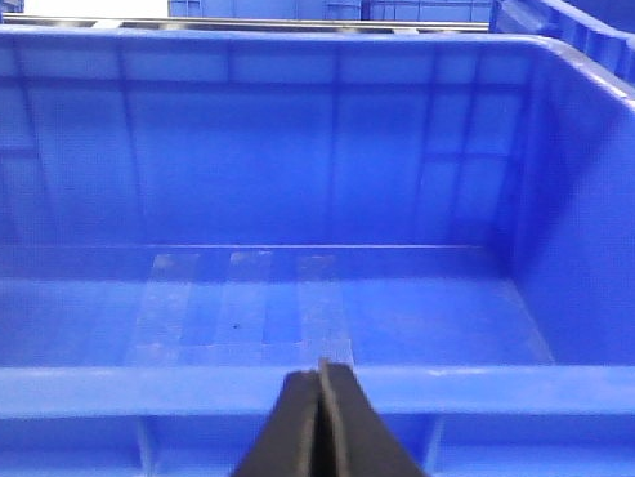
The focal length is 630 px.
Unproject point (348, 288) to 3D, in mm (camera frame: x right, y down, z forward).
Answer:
(21, 33, 420)

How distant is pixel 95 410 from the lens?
0.13 metres

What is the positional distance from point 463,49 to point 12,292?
32.5 cm

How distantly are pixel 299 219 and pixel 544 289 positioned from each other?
0.17 meters

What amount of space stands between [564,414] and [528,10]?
460 mm

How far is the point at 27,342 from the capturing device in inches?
14.39

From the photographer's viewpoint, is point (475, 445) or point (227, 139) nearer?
point (475, 445)

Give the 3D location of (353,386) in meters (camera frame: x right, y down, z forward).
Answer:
(0.006, 0.024, 0.104)

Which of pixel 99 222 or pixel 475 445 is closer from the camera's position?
pixel 475 445

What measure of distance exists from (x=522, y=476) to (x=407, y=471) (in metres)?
0.09

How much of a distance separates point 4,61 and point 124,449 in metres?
0.32

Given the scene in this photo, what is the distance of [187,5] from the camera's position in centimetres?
102.5

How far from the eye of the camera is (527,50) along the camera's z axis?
38.8 cm

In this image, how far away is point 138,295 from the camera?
0.41 metres

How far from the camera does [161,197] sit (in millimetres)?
438

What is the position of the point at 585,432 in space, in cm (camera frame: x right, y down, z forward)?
(6.3, 4.5, 14.9)

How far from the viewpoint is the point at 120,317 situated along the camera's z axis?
0.39 meters

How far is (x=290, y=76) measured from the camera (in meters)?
0.40

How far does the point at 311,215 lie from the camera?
1.465 feet

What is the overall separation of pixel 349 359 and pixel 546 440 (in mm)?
209

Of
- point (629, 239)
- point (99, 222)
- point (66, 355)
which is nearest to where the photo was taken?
point (629, 239)

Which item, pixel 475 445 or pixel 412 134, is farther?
pixel 412 134

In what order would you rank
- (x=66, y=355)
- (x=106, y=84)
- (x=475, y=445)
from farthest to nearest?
(x=106, y=84), (x=66, y=355), (x=475, y=445)
